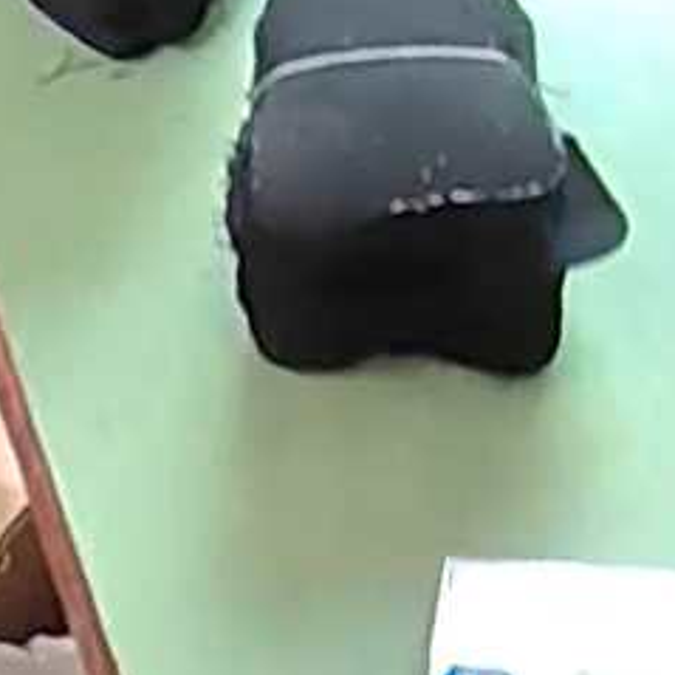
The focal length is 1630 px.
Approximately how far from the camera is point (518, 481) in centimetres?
55.2

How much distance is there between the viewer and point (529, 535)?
0.54 metres

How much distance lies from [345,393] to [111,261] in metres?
0.10

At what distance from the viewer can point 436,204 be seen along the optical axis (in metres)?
0.52

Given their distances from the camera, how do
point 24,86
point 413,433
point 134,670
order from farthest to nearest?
point 24,86
point 413,433
point 134,670

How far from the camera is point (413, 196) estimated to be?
52.1 centimetres

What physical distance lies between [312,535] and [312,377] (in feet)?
0.20

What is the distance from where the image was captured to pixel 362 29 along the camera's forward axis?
0.57 metres

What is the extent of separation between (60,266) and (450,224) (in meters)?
0.16

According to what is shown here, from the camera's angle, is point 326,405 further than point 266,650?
Yes

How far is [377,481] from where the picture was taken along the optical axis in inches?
21.57

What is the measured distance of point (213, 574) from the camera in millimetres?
527

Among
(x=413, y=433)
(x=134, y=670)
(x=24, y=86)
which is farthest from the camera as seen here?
(x=24, y=86)

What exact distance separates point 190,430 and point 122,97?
0.16 meters

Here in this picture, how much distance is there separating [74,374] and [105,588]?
8.6 cm

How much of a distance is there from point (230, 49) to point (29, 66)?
7.9 cm

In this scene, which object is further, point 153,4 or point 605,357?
point 153,4

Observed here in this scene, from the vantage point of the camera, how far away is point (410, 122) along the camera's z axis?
1.737ft

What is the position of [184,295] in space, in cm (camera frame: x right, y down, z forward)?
(-5.4, -1.5, 58.8)

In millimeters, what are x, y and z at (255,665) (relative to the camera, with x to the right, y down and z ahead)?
(-25, 102, 506)

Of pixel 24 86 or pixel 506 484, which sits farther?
pixel 24 86

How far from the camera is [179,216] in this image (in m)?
0.61

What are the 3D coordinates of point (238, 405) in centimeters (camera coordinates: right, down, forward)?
(-3.4, 2.3, 56.3)
